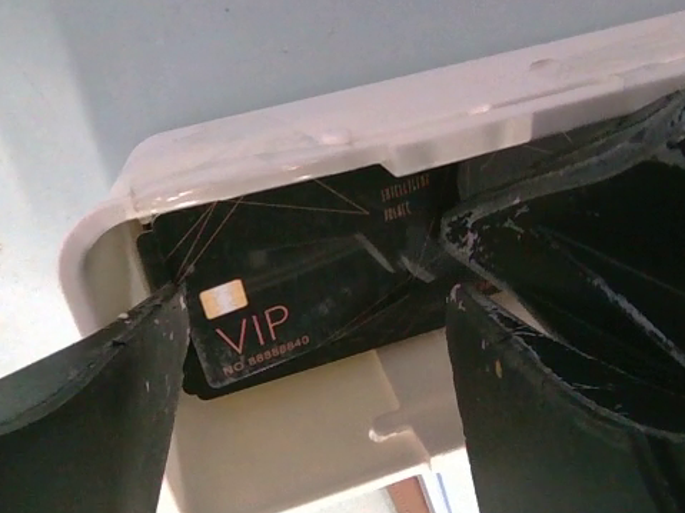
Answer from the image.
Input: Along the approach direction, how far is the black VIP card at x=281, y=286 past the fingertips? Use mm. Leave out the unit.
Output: 14
